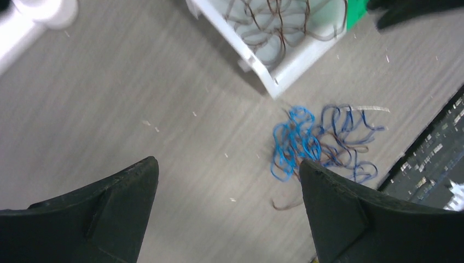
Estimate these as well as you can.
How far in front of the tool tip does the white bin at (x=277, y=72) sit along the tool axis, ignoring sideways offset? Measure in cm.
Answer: 15.5 cm.
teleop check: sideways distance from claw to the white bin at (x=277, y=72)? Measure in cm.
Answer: Right by 5.7 cm.
